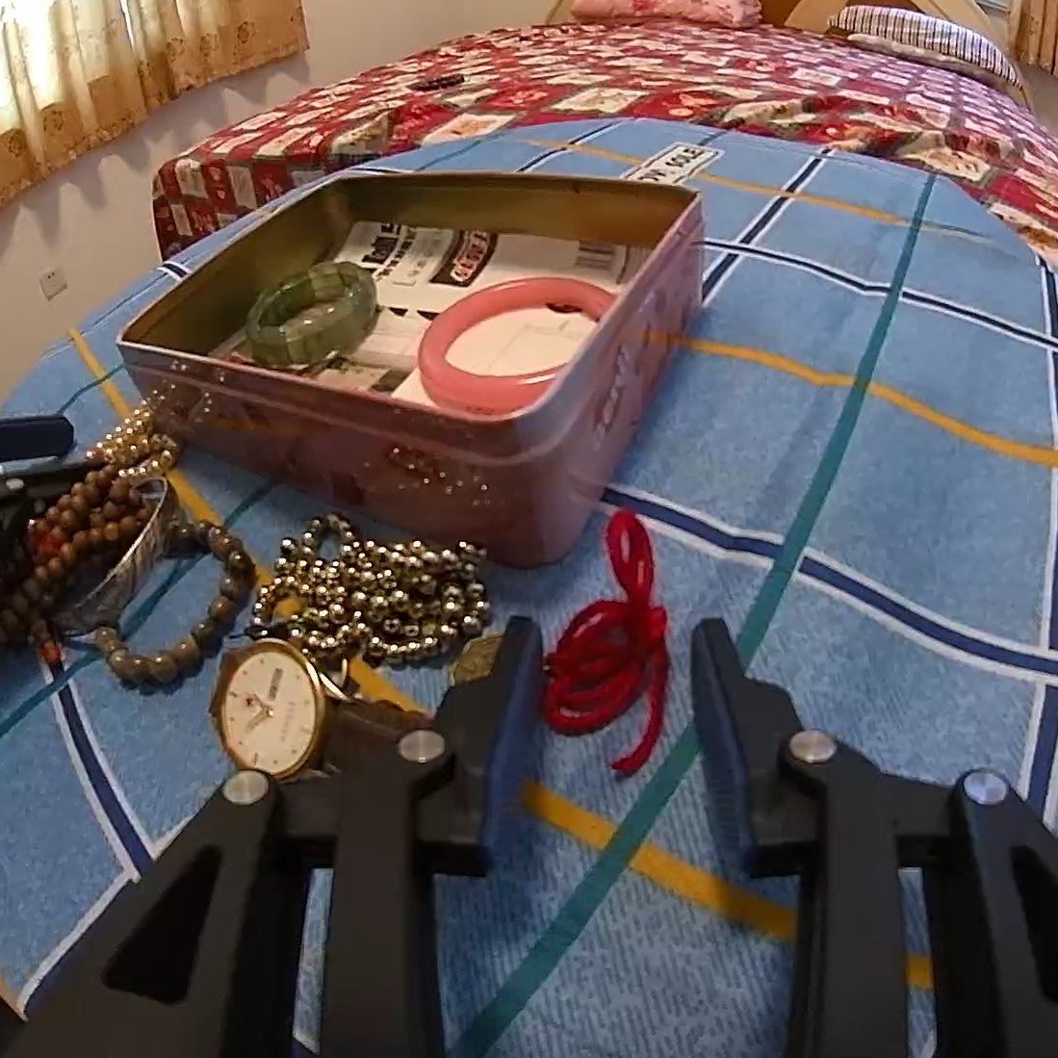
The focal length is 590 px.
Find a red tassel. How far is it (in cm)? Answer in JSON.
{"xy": [612, 653], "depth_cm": 12.7}
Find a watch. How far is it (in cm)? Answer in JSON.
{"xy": [280, 718], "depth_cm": 11.3}
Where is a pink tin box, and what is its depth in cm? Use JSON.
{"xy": [516, 483], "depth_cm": 12.9}
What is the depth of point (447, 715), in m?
0.084
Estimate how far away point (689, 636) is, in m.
0.131
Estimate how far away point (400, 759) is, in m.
0.071
